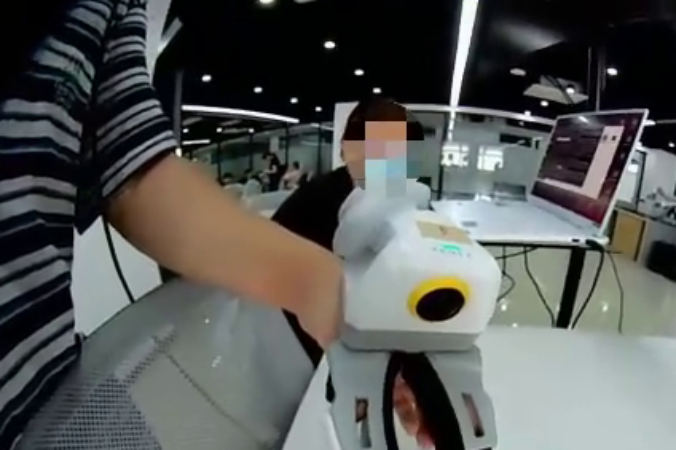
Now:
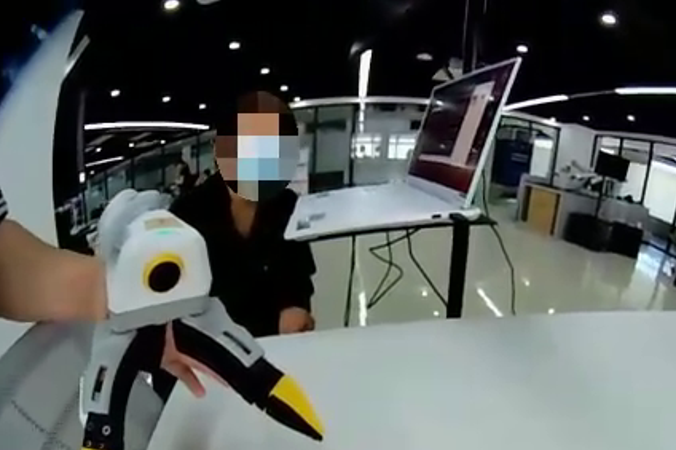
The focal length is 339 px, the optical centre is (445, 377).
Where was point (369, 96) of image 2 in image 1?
[460, 106]
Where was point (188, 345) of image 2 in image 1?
moved
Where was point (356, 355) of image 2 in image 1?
[502, 350]
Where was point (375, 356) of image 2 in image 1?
[519, 354]
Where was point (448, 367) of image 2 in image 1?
[581, 371]
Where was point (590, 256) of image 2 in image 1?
[670, 286]
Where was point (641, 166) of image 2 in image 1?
out of view
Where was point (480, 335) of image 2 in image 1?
[602, 348]
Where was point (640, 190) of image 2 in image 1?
out of view
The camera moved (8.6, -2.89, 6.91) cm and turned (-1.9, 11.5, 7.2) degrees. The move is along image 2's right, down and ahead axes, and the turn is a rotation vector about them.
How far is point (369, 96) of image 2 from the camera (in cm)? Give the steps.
In image 1: (460, 106)
Lens distortion: too large to triangulate
Depth ≈ 404.9 cm
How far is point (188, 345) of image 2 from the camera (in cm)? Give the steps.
In image 1: it moved, so can't triangulate
Depth ≈ 18.8 cm
